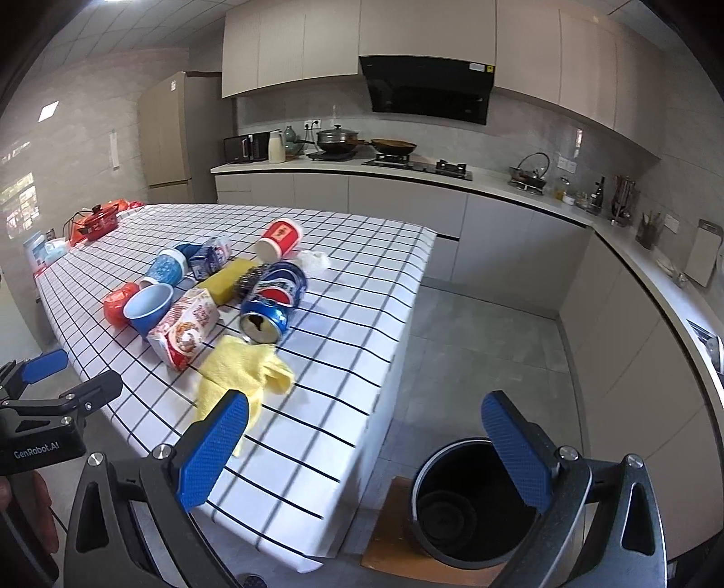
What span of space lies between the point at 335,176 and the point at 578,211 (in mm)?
1667

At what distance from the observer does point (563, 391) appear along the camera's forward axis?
4.096 ft

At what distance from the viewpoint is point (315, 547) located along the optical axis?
165mm

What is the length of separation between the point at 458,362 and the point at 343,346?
1248mm

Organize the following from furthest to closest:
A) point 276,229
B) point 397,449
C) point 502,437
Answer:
point 397,449, point 276,229, point 502,437

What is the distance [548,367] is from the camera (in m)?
1.40

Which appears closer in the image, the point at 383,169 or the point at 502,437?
the point at 502,437

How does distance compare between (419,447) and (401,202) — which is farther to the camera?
(401,202)

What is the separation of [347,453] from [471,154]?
216.8cm

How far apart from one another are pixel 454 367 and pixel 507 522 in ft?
3.51

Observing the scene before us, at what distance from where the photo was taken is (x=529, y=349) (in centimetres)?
150.8

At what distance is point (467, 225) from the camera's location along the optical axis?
159.3 centimetres

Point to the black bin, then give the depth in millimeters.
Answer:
(457, 507), 506 millimeters

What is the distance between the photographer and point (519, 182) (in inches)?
60.69

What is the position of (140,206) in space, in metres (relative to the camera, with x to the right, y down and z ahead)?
(-1.055, -0.499, 0.919)

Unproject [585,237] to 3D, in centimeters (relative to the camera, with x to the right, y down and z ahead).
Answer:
(138.9, -46.9, 129.9)

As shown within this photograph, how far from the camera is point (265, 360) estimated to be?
0.813 ft

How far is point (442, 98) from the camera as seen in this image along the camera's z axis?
1464mm

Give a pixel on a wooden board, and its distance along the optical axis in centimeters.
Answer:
(385, 543), 45.0 centimeters
